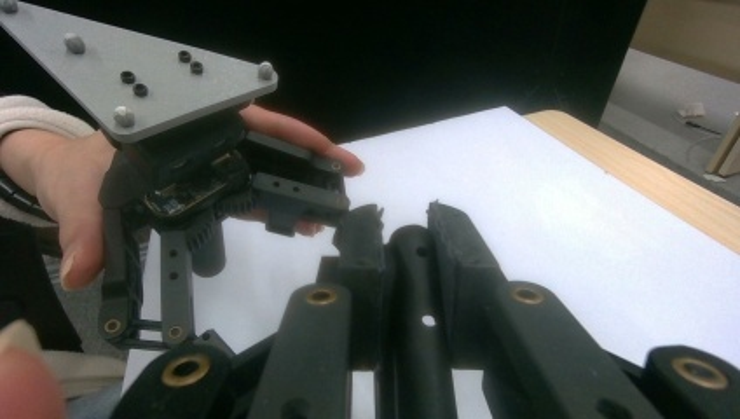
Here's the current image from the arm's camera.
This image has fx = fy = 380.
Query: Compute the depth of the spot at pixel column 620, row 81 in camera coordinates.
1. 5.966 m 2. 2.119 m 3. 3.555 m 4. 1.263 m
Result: 2.
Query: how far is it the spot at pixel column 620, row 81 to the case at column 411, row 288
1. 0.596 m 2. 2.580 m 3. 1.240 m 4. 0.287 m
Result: 2.
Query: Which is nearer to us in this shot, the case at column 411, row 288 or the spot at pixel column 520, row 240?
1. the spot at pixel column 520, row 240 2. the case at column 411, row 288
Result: 2.
